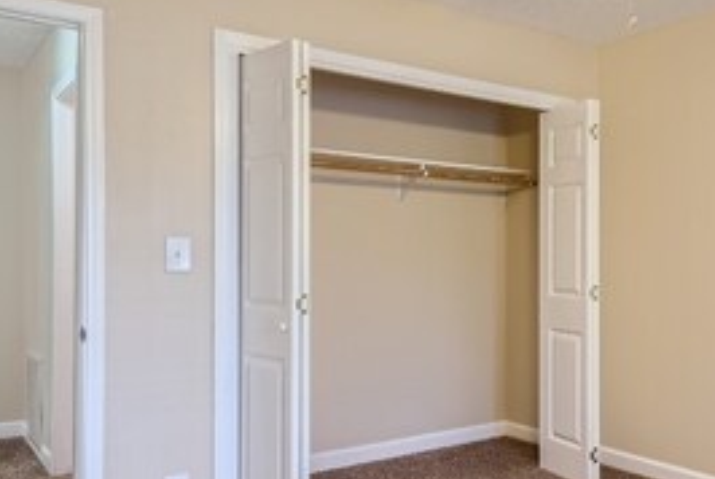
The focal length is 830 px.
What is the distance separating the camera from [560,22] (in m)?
4.20

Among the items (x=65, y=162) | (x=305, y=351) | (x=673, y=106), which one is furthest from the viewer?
(x=65, y=162)

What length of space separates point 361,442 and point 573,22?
2574mm

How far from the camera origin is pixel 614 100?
4450mm

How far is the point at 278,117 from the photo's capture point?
10.8 ft

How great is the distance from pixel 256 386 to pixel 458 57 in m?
1.86

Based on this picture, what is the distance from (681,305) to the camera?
157 inches

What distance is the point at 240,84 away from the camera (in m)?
3.51

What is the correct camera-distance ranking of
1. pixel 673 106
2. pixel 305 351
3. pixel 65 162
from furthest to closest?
1. pixel 65 162
2. pixel 673 106
3. pixel 305 351

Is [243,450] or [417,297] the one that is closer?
[243,450]

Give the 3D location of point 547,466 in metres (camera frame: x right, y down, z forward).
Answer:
(1.03, 1.23, 4.38)

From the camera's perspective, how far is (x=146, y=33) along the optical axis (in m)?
3.34

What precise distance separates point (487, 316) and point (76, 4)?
2974mm

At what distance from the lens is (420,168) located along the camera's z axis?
4744mm

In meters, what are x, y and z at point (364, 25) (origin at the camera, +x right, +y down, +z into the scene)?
(0.05, -0.96, 3.84)

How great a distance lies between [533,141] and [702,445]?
2152mm

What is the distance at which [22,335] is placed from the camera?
5814mm

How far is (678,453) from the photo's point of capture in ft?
13.1

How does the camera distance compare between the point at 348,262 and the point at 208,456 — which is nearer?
the point at 208,456

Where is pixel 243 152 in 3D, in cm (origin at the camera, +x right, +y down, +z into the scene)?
(-43, -35, 350)

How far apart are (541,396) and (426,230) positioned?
3.99 feet

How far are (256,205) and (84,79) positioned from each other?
2.44ft

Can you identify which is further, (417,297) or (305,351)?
(417,297)
